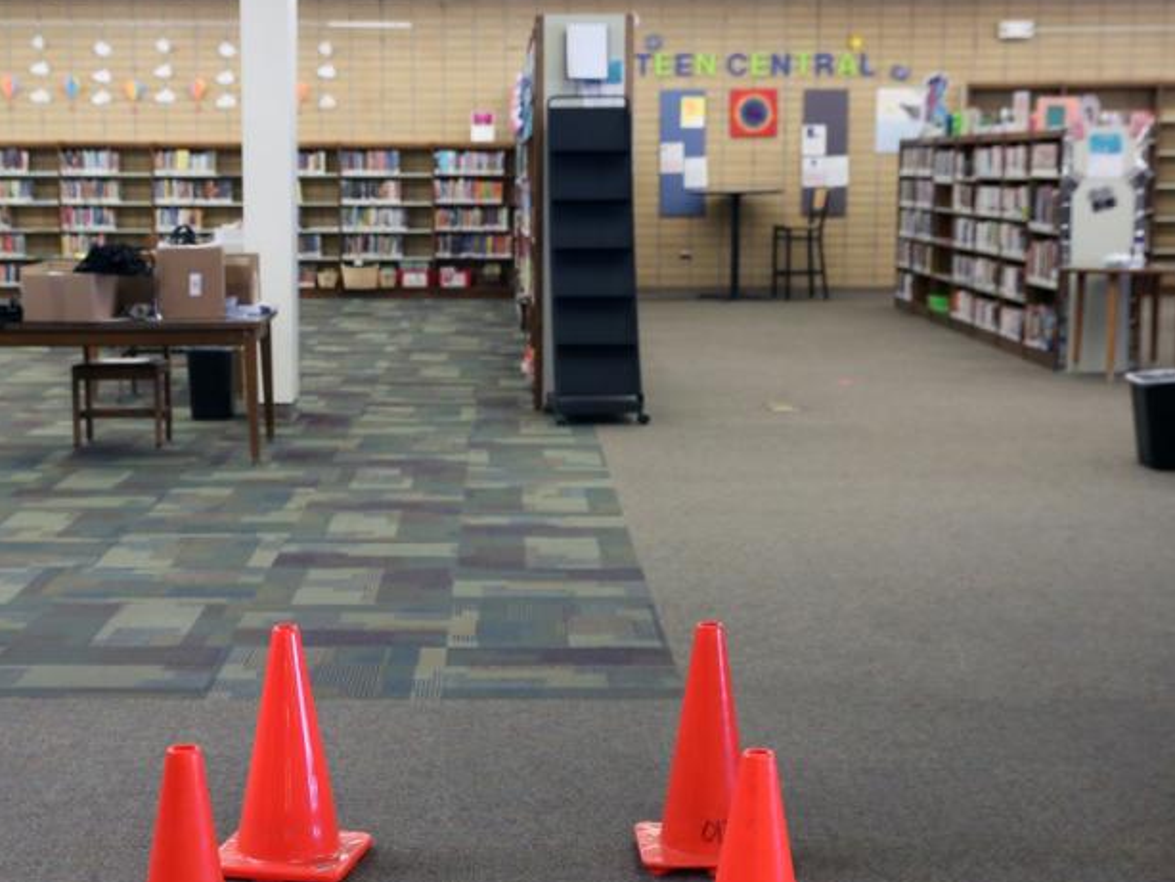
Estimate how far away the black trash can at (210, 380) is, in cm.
938.3
